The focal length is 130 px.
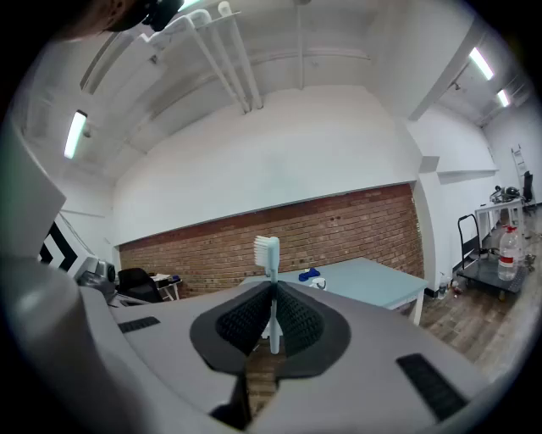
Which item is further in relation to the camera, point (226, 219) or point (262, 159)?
point (226, 219)

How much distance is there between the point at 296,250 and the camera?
129.0 centimetres

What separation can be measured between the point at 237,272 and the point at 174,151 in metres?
2.06

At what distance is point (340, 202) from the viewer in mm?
1273

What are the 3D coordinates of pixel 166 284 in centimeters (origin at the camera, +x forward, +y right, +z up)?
(125.5, -138.4, -85.2)

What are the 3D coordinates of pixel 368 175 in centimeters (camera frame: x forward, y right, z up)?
(111.8, 98.7, 44.2)

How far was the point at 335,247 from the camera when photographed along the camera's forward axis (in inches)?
48.53

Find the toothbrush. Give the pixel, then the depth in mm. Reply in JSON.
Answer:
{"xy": [270, 254], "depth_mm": 100}

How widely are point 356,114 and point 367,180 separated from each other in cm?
94.6

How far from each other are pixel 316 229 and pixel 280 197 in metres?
0.49

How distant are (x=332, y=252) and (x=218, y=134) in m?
2.02

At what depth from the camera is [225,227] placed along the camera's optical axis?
1.44 meters

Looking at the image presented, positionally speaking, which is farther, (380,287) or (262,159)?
(262,159)

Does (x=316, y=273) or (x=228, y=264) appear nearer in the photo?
(x=316, y=273)

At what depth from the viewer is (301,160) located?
4.080 feet

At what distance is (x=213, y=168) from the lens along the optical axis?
4.603ft

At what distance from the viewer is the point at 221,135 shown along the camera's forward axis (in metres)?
1.45

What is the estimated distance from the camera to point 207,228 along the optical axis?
1.48 metres
